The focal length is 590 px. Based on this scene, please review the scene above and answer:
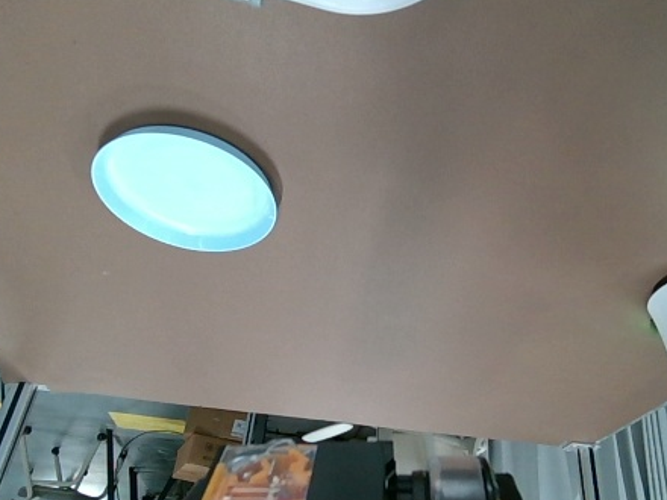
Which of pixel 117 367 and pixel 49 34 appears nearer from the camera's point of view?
pixel 49 34

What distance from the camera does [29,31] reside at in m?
0.50

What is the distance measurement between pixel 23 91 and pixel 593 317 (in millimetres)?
707

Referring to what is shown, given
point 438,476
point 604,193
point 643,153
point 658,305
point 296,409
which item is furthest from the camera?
point 296,409

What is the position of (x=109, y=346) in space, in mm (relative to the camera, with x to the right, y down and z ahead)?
(-366, 160, 998)

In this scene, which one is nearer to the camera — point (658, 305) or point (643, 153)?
point (643, 153)

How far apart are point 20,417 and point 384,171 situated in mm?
976

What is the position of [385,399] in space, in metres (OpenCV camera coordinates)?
(0.099, 0.281, 1.086)

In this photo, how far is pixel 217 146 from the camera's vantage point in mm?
574

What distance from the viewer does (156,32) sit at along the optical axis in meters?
0.49

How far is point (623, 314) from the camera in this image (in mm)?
761

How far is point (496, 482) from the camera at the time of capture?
12.9cm

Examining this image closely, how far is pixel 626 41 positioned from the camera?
0.44 meters

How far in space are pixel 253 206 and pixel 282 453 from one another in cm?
52.2

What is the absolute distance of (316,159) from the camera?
58.5 centimetres

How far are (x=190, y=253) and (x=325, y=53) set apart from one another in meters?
0.35

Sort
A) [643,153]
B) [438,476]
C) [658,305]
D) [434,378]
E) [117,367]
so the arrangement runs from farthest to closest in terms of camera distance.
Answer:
[117,367], [434,378], [658,305], [643,153], [438,476]

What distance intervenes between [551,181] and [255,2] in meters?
0.39

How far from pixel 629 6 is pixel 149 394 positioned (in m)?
1.05

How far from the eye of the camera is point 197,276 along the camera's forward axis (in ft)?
2.59

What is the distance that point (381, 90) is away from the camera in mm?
506

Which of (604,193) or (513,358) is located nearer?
(604,193)

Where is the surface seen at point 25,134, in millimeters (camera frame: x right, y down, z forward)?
(-296, -111, 602)
